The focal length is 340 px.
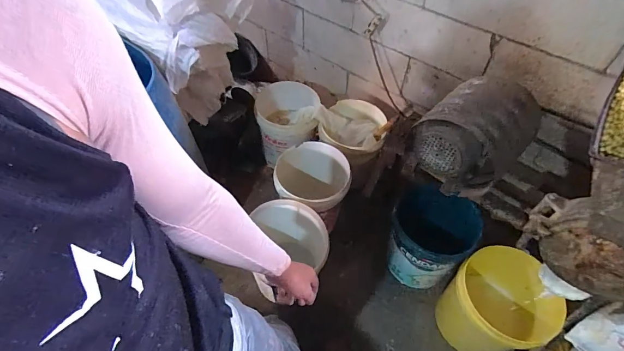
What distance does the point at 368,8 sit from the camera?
1360 mm

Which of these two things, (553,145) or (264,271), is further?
(553,145)

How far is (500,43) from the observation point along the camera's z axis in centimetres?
112.9

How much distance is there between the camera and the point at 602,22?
0.90 metres

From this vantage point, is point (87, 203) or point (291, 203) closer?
point (87, 203)

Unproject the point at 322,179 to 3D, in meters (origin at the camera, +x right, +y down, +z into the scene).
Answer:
(0.049, 0.017, 1.628)

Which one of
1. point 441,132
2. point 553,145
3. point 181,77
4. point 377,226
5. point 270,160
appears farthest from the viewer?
point 270,160

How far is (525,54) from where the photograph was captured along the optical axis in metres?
1.10

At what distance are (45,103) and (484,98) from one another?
1.04 meters

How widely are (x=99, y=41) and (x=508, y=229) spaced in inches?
64.41

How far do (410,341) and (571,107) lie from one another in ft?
3.28

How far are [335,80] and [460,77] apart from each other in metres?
0.70

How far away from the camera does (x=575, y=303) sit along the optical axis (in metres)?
1.00

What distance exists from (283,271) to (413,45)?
3.743 feet

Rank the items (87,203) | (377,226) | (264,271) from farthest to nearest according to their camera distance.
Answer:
(377,226) → (264,271) → (87,203)

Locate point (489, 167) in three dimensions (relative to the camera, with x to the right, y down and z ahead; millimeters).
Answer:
(596, -27, 1136)

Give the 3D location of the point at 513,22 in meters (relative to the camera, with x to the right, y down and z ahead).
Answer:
(0.634, -0.484, 1.064)

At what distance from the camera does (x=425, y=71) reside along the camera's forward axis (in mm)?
1365

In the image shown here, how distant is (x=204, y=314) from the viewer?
34.5cm

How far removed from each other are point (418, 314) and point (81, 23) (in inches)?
56.16

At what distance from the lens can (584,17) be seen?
91.8 centimetres

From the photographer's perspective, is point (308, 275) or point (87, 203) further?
point (308, 275)

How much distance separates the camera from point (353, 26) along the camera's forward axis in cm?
148.7
